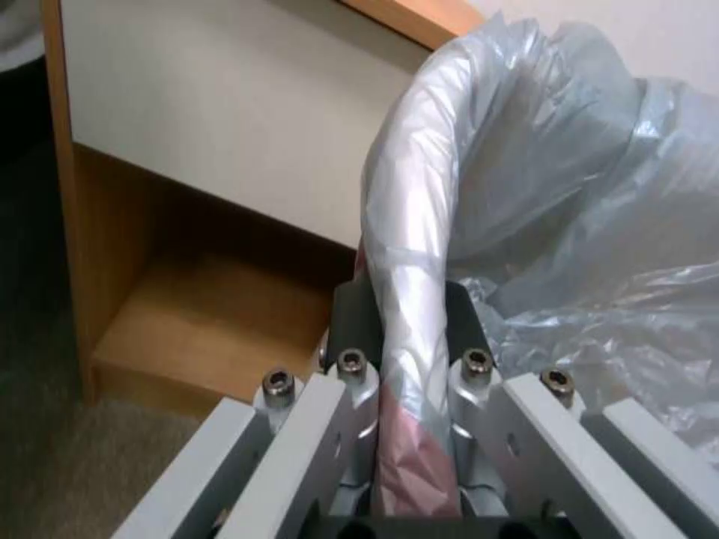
Q1. Does the camera see the point at (x=159, y=76) at a greater distance than the point at (x=261, y=351)? Return a boolean.
A1. false

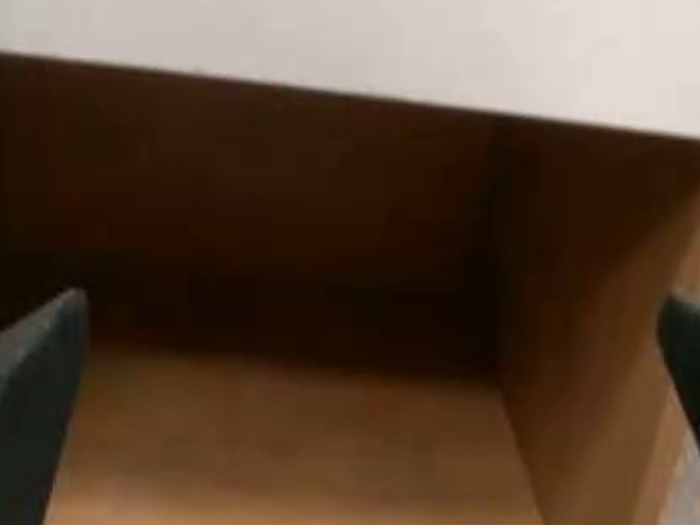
Q2. Does the camera see the point at (x=335, y=408) at a greater distance than the point at (x=490, y=163)? Return a boolean.
A2. false

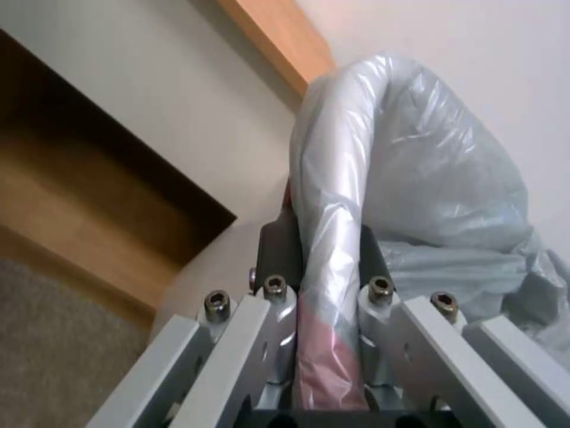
Q3. Does the camera see the point at (x=62, y=227) at a greater distance than the point at (x=112, y=164)? Return a boolean.
A3. false

